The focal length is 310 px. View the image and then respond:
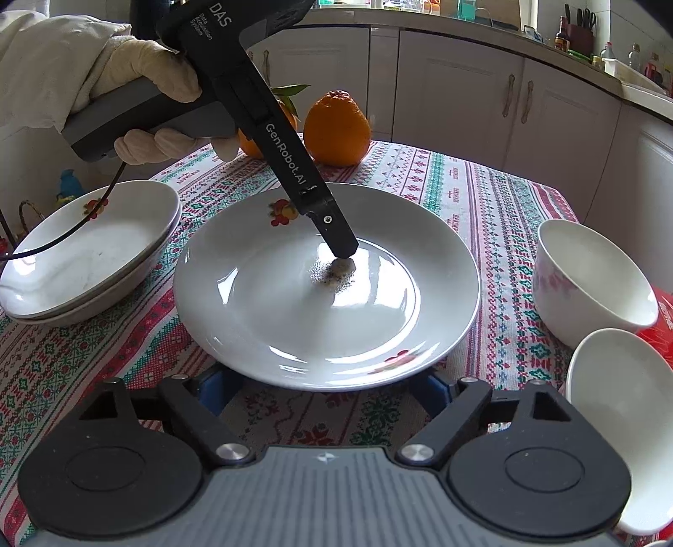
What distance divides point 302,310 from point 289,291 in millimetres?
15

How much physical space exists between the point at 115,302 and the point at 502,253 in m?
0.30

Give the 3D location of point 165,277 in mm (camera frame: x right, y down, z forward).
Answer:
(-119, -8, 211)

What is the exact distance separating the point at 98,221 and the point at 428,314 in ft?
0.98

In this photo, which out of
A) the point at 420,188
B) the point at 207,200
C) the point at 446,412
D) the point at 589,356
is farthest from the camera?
the point at 420,188

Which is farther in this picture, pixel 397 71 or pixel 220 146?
pixel 397 71

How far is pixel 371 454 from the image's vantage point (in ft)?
0.18

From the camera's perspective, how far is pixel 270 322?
16.1 cm

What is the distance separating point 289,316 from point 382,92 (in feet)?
3.00

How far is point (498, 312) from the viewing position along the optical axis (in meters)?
0.19

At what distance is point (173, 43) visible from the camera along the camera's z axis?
0.12 m

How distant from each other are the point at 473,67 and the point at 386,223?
0.85m

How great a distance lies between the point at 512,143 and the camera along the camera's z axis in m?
0.77

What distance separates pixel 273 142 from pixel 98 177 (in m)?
1.85

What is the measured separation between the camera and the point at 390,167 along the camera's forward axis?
0.36 m

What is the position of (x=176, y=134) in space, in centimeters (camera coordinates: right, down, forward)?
(-9.4, -9.8, 16.5)

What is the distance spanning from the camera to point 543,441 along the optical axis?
0.05 metres

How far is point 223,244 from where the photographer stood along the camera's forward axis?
179 millimetres

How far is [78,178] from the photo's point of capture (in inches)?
48.80

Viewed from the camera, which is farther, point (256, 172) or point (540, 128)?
point (540, 128)

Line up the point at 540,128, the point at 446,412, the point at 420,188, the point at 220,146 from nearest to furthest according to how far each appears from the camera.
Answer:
the point at 446,412 → the point at 220,146 → the point at 420,188 → the point at 540,128

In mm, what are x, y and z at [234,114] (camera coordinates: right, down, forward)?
(-45, -85, 132)

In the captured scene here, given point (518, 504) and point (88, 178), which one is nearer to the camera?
point (518, 504)
